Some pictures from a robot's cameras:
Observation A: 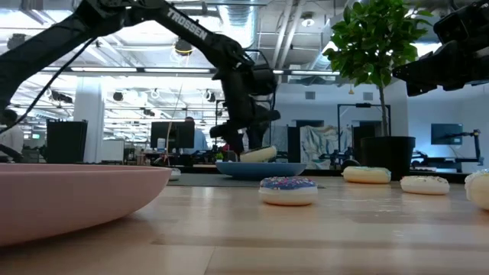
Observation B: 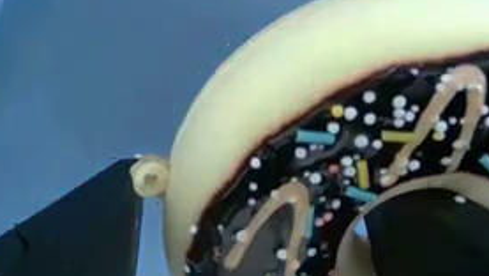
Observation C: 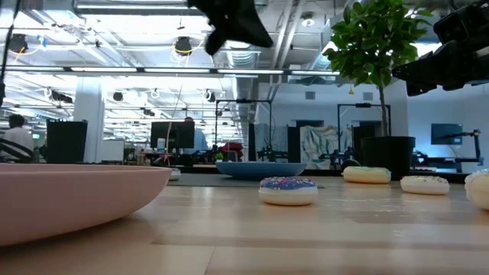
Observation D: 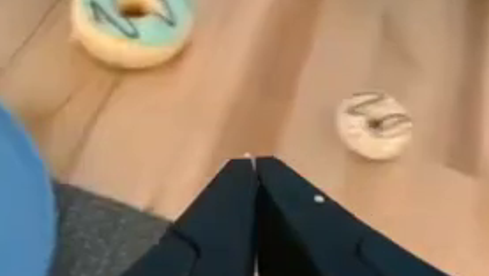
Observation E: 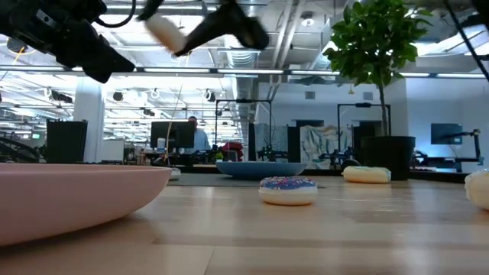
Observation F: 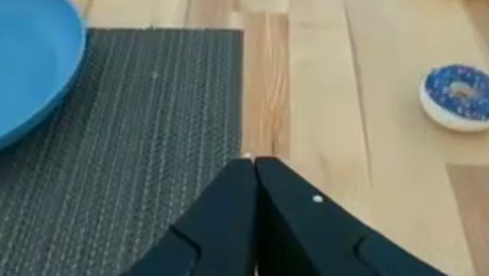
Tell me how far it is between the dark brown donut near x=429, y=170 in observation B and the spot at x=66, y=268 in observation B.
5.4 centimetres

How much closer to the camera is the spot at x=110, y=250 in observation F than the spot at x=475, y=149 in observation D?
11.4 centimetres

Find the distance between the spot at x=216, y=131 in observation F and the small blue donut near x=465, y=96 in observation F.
15.8 centimetres

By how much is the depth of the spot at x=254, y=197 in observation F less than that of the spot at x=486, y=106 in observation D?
34.9 centimetres

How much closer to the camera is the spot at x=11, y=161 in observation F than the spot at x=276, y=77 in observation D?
8.0 centimetres

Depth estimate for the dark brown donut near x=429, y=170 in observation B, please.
8.9 centimetres

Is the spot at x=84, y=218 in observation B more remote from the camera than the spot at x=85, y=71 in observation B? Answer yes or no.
no

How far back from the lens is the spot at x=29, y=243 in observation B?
7.1 centimetres

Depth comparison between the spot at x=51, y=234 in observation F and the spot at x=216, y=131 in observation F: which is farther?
the spot at x=216, y=131 in observation F

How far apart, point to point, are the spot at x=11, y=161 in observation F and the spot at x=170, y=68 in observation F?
12.7 centimetres

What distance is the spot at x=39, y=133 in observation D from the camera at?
35.7 centimetres

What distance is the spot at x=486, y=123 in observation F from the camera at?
35.9 centimetres

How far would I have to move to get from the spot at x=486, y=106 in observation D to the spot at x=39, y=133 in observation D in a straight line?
32.0 centimetres

